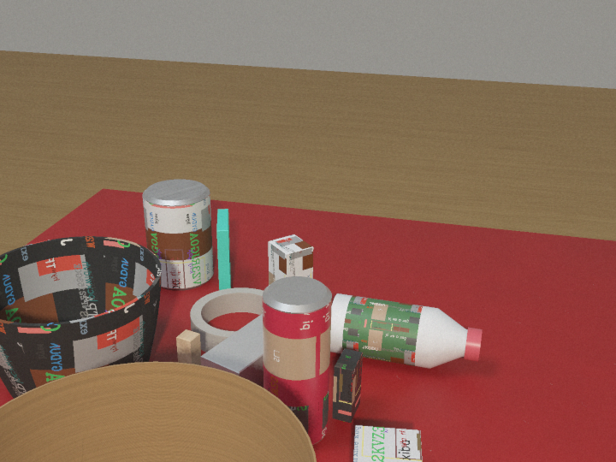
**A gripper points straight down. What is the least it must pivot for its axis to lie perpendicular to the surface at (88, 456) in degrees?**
86

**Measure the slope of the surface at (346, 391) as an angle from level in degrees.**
90

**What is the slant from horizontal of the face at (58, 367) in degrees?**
79

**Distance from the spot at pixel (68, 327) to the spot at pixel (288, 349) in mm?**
176

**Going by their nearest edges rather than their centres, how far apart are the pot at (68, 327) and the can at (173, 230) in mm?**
77

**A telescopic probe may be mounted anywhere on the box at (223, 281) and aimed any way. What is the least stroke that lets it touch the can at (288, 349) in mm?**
193

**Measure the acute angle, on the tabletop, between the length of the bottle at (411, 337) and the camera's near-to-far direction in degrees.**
75

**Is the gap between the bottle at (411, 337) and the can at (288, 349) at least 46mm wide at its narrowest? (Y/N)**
Y

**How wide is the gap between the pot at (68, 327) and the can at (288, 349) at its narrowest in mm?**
112

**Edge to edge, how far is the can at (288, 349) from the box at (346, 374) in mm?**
8

